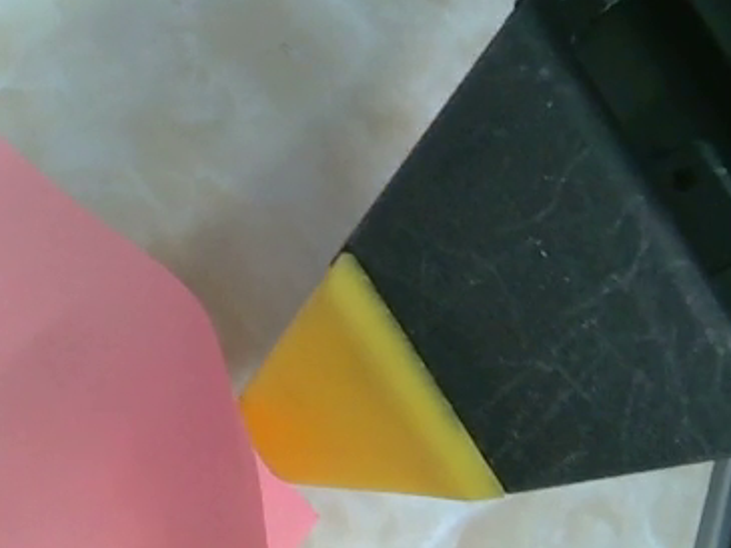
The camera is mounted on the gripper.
So how far away from us is the surface at (671, 387) in this picture?
94mm
If I'm looking through this camera, how far away is the surface at (53, 285)?
154mm
Depth of the surface at (719, 211) from the viewer?
91mm
What's nearer the camera in this picture, the surface at (427, 311) or the surface at (95, 213)?
The surface at (427, 311)
what depth is the surface at (135, 39) at
190mm
What's the camera depth reading for the surface at (239, 51)?
212mm
